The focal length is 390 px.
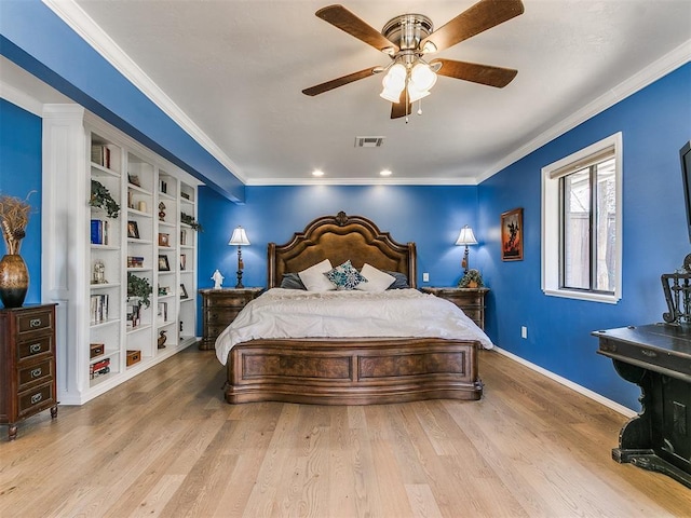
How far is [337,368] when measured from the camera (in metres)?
3.23

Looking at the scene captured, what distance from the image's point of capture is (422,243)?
5945 millimetres

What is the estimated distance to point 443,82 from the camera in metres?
2.85

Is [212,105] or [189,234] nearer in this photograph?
[212,105]

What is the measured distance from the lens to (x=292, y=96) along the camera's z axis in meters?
3.07

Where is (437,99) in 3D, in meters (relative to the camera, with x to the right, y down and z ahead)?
(0.75, -1.29, 3.13)

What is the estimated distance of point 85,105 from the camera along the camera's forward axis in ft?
7.82

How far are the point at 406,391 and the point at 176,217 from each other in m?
3.75

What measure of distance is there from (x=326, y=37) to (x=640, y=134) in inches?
92.6

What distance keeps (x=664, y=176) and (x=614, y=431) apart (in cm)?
176

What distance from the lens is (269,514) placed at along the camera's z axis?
1772 millimetres

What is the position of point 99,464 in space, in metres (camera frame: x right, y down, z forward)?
(-1.41, 1.18, 2.22)

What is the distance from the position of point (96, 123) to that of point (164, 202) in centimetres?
187

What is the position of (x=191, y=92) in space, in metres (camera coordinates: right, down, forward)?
(-1.19, -1.29, 2.99)

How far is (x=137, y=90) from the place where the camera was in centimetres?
274

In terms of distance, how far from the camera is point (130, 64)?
8.37ft

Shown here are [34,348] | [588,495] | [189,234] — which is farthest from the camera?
[189,234]

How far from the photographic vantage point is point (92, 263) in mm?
3732

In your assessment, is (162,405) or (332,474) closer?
(332,474)

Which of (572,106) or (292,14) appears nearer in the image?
(292,14)

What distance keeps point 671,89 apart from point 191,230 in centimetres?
552

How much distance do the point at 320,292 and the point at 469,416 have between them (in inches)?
89.9

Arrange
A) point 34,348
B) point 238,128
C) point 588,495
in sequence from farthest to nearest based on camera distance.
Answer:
point 238,128, point 34,348, point 588,495
